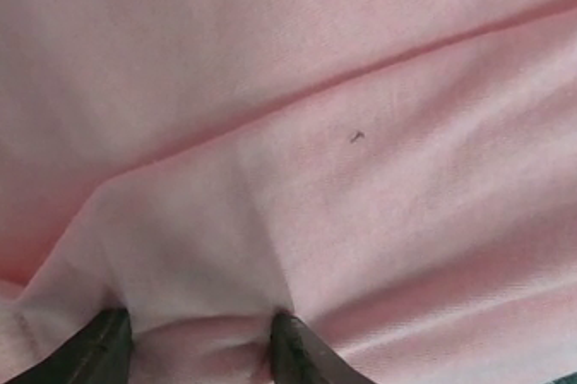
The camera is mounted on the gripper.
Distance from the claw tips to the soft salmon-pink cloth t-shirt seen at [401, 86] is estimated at 3 inches.
